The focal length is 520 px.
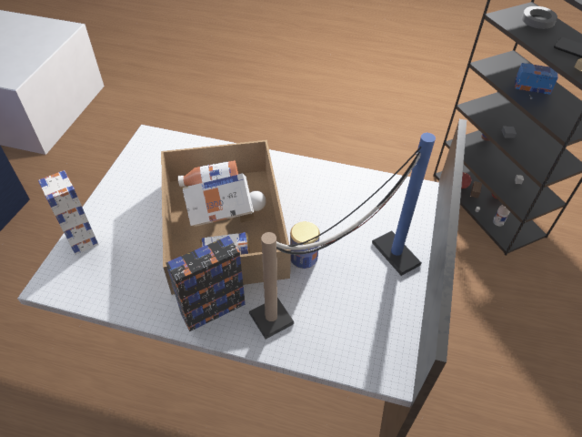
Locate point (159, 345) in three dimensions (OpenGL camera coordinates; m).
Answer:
(-0.488, -0.471, -1.932)

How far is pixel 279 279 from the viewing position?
1.32 meters

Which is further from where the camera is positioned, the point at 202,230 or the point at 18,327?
the point at 18,327

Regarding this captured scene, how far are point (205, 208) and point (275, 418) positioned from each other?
84.2 centimetres

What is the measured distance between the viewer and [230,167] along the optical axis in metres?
1.40

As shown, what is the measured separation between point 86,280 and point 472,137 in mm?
1794

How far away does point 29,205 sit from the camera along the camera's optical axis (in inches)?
93.39

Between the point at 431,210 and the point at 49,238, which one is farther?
the point at 49,238

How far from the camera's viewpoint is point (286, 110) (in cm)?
283.8

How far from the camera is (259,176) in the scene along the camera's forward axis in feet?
5.13

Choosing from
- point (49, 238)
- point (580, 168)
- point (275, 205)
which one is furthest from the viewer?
point (49, 238)

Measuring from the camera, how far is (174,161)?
4.882ft

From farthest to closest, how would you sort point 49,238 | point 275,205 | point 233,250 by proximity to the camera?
1. point 49,238
2. point 275,205
3. point 233,250

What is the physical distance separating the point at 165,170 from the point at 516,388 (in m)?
1.42

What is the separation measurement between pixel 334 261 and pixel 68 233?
0.68 metres

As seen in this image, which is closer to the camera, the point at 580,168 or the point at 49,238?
the point at 580,168

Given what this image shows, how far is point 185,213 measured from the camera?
146.5 cm

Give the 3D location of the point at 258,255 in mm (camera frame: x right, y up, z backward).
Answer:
(-76, -87, -1233)

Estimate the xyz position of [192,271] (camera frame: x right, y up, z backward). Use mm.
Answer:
(-205, -110, -1080)

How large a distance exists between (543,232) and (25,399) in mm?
2153

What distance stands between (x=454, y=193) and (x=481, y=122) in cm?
105.5

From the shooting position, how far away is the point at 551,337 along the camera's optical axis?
197.3 cm

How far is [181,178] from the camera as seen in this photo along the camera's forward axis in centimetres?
140.4
